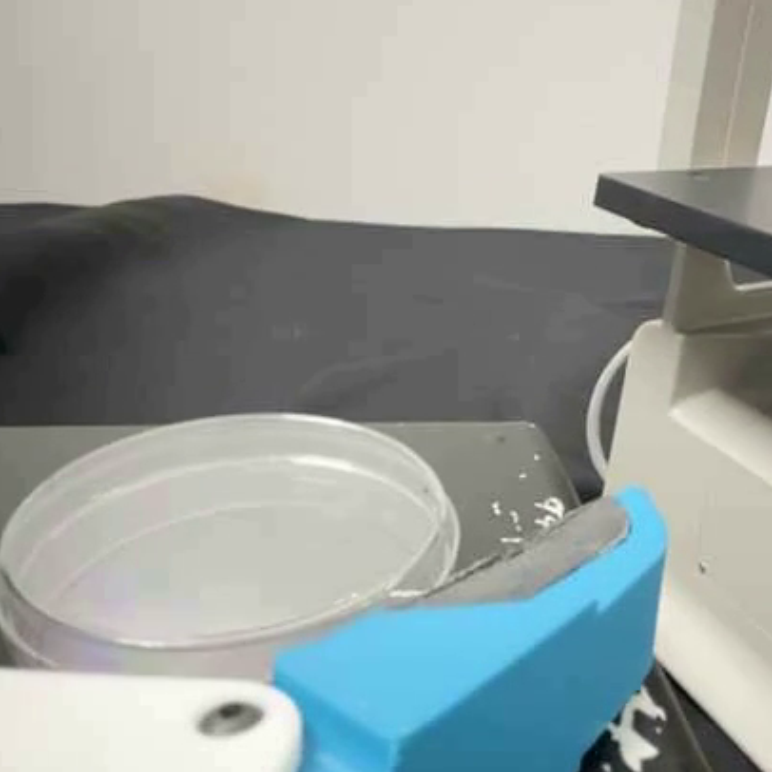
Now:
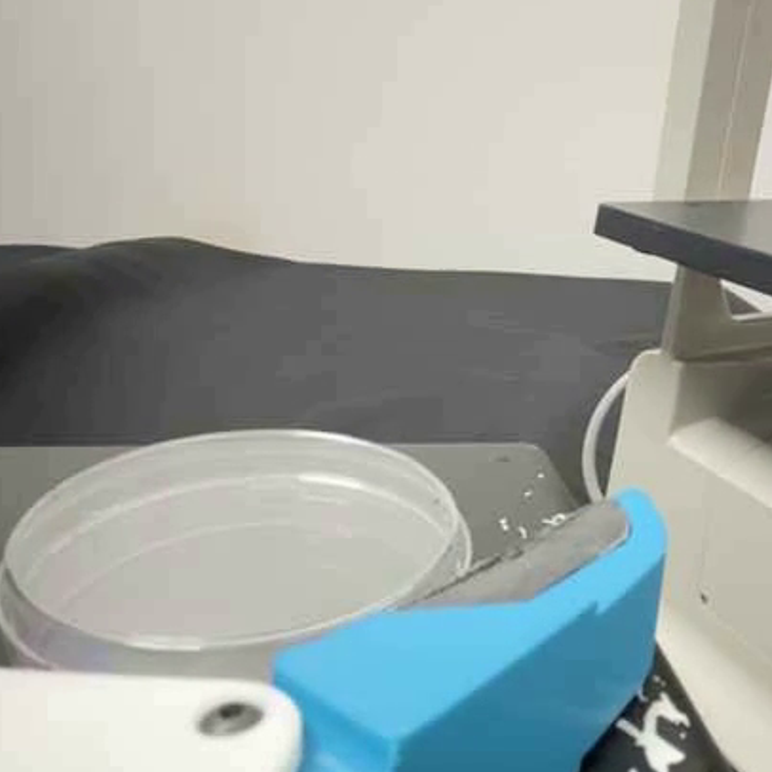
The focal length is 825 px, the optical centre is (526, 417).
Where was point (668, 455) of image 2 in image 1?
[669, 428]
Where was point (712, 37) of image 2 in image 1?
[717, 0]
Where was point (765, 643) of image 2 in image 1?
[761, 615]
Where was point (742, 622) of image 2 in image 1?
[739, 594]
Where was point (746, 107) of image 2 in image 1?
[752, 72]
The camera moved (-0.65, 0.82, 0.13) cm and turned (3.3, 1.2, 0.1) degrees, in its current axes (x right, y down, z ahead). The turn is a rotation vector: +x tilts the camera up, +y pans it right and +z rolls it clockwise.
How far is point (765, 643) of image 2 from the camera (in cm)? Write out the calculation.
Match in image 1: (761, 615)
Lens distortion: small
Without the rotation = (761, 615) rotated by (-3.3, -1.2, -0.1) degrees = (746, 664)
Shift in y = 664 - 643 = 21 px
Pixels from centre = 664 - 417 = 247 px
Depth = (focal length * move down - pixels from centre * move ahead) / shift = (825 * 0.82 - 247 * 0.13) / 21 = (676.5 - 32.11) / 21 = 644.39 / 21 = 30.7 cm
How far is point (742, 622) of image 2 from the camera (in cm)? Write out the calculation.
Match in image 1: (739, 594)
Lens distortion: small
Without the rotation = (739, 594) rotated by (-3.3, -1.2, -0.1) degrees = (724, 643)
Shift in y = 643 - 622 = 21 px
Pixels from centre = 643 - 417 = 226 px
Depth = (focal length * move down - pixels from centre * move ahead) / shift = (825 * 0.82 - 226 * 0.13) / 21 = (676.5 - 29.38) / 21 = 647.12 / 21 = 30.8 cm
